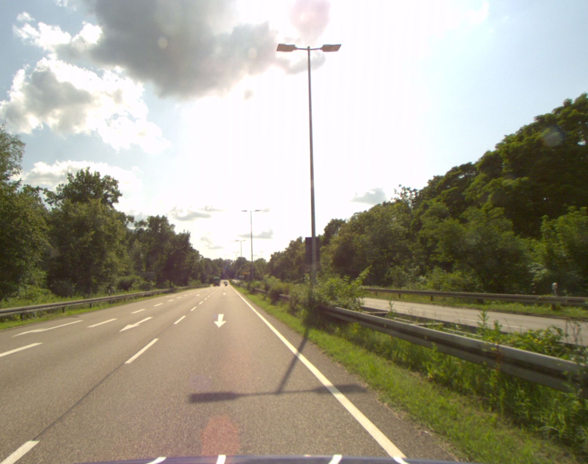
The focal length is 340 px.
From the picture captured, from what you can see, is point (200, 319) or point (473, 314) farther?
point (473, 314)

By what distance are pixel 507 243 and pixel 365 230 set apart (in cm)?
3104

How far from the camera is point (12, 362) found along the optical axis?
20.8 feet

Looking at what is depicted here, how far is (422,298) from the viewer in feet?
87.3

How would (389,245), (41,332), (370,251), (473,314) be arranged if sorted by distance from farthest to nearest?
(389,245) → (370,251) → (473,314) → (41,332)

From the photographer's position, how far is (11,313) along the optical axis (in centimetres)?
1209

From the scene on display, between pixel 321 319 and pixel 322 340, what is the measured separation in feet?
6.68

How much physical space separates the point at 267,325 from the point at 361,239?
1454 inches

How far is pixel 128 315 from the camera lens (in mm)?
17249

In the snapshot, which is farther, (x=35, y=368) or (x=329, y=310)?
(x=329, y=310)

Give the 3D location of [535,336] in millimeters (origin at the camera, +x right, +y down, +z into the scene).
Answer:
(6522, 3010, 10793)

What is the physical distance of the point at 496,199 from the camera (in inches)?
1548

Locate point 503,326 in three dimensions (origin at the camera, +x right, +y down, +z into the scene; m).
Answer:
(6.89, 3.32, 13.00)

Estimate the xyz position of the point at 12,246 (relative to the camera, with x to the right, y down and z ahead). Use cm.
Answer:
(-1638, 64, 1712)

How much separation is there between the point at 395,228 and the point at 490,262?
27095mm

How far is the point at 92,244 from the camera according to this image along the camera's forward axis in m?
26.9

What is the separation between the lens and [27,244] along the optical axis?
17.8 m

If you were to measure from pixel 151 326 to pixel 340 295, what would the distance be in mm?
7371

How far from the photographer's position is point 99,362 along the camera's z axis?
6.53m

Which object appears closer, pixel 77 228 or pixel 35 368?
pixel 35 368

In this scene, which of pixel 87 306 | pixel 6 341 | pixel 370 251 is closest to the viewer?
pixel 6 341

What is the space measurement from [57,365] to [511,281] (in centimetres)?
2382

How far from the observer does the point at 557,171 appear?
113 ft
